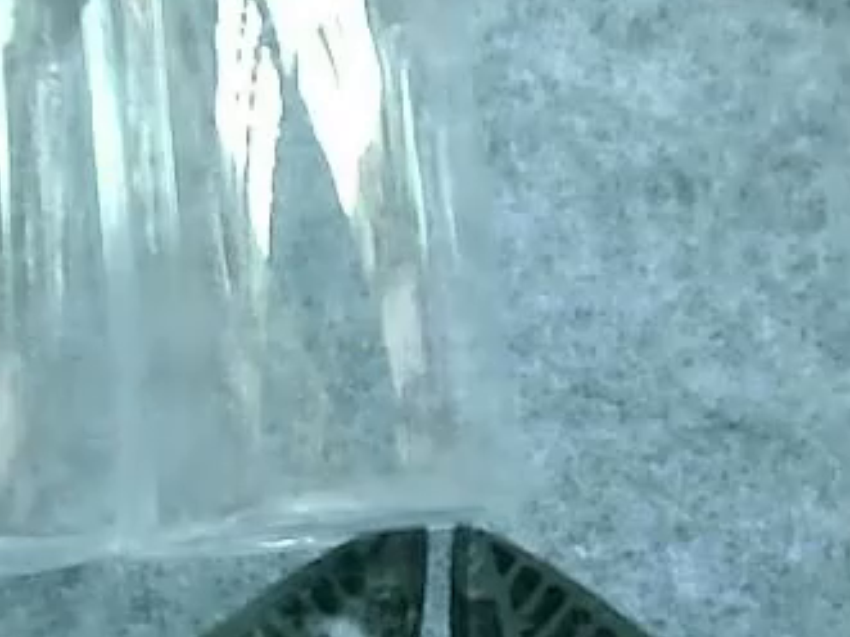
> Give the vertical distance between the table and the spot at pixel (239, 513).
0.0 centimeters
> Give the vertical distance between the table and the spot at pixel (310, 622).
2.9 centimeters
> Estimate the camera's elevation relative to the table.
13.9 centimeters
